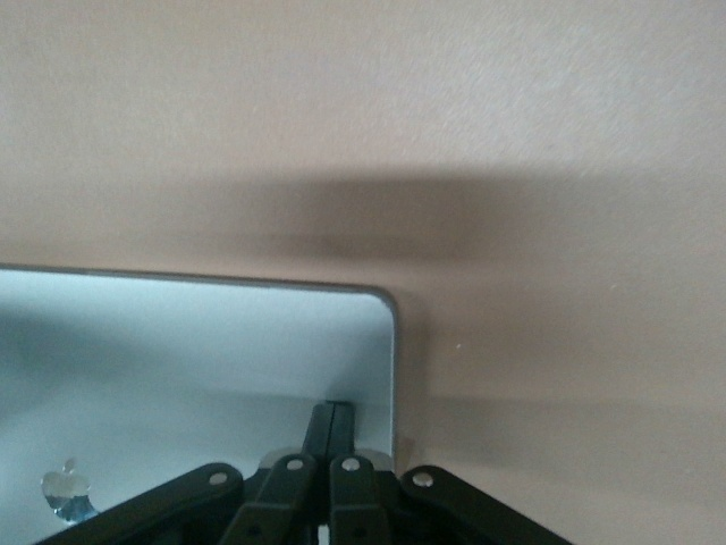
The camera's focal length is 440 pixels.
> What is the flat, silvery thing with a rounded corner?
An Apple device, a laptop or tablet
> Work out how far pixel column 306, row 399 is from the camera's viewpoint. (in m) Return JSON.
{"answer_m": 0.167}
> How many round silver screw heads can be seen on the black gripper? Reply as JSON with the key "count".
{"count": 4}
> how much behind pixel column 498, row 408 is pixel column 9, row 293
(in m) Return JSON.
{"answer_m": 0.024}
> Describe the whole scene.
A flat silver device with a shiny Apple logo lies on a plain beige surface, with only part of it in view at the lower left. The black fingers of a gripper reach in from the bottom edge, over part of the device. Soft shadows fall across the surface, and the rest of it is mostly empty.
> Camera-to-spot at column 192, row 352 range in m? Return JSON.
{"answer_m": 0.173}
